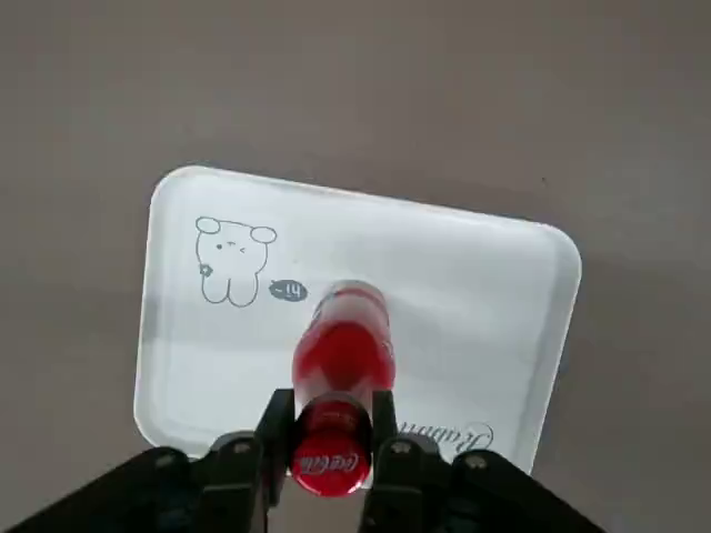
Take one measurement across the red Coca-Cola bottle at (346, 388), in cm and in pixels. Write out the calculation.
Real size ≈ 4.2 cm
Edges: (294, 388), (389, 389)
Apparent size = √((389 - 294)² + (389 - 388)²) = 95 px
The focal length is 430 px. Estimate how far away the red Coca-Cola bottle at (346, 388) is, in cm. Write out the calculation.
Distance from the camera = focal length · real size / apparent size = 430 · 4.2 / 95 = 19.0 cm
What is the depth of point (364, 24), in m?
0.290
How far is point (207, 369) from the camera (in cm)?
33.2
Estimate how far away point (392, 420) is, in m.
0.125
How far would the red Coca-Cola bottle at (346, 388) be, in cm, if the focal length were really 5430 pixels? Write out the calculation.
Distance from the camera = focal length · real size / apparent size = 5430 · 4.2 / 95 = 240.1 cm
